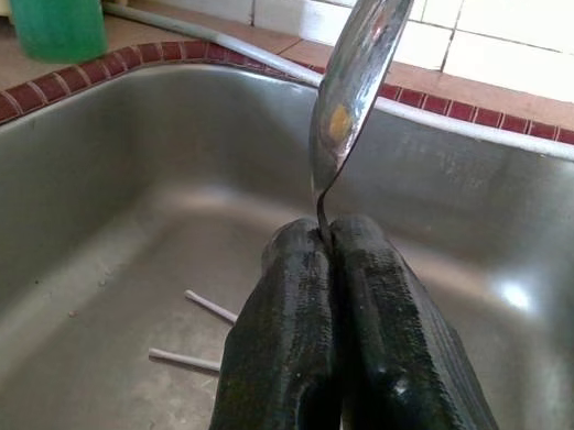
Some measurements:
how far away is point (154, 106) from the camera in this shot
Report lengths in cm.
37.0 cm

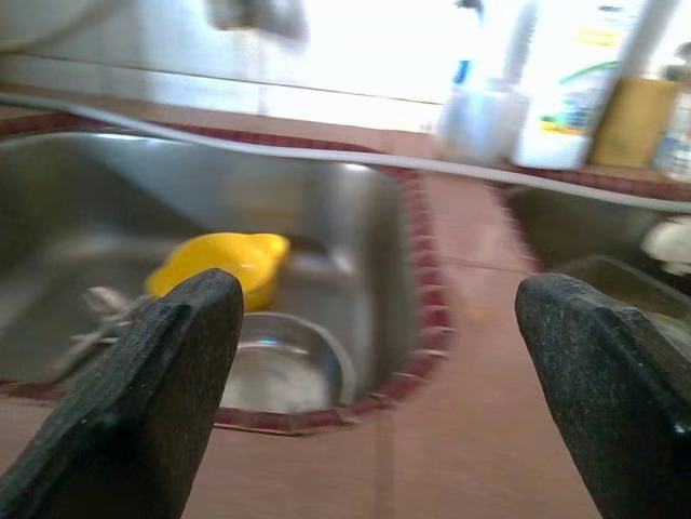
how far away is point (175, 31) from the camera in this shot
Report lengths in cm.
47.8 cm

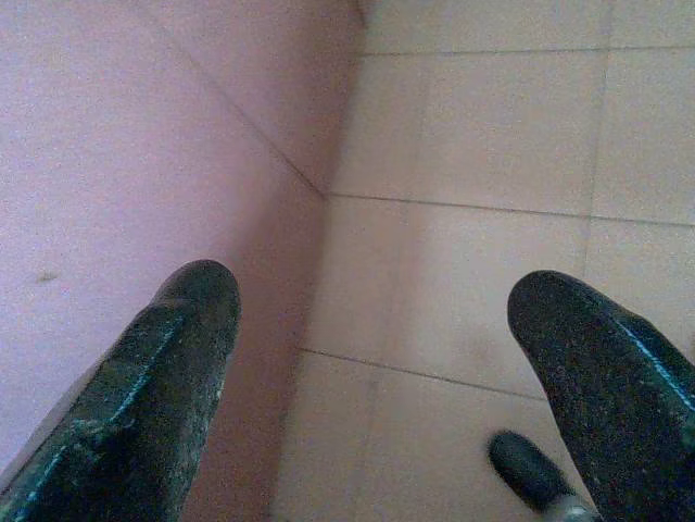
how far away is point (186, 404) from the camera in this shot
Report lengths in cm.
7.2 cm

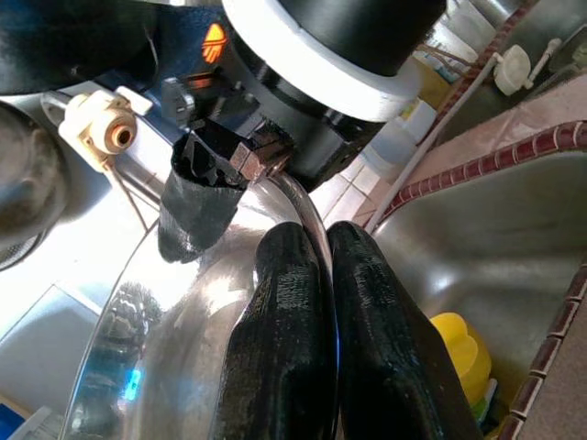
how far away is point (317, 56) from the camera in this shot
Report lengths in cm.
9.0 cm

